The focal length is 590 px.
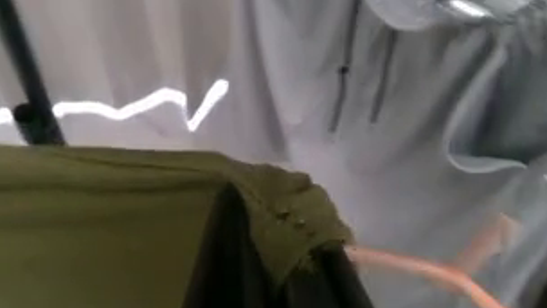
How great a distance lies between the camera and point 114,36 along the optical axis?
129.3 cm

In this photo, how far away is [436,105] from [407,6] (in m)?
0.08

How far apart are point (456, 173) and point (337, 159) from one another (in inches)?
7.38

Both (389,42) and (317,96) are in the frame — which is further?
(317,96)

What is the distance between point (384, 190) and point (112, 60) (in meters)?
0.91

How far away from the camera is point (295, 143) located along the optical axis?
0.70m

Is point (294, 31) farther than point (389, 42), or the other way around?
point (294, 31)

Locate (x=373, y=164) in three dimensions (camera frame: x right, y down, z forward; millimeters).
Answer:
(104, 13, 630)

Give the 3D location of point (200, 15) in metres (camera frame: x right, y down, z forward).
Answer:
(-0.161, -0.300, 1.285)

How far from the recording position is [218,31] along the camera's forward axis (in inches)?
52.01

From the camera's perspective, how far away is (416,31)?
1.581ft

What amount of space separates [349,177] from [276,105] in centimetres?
12.5

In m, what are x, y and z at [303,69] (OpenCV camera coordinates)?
(0.031, -0.090, 0.649)

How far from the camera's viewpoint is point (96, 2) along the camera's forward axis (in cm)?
121.0

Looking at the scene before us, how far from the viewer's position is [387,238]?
0.64m

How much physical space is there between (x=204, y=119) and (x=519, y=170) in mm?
1085

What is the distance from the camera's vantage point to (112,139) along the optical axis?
1.40 meters

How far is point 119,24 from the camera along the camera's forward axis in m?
1.27

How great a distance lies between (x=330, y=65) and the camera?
2.001ft

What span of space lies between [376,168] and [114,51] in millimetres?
880
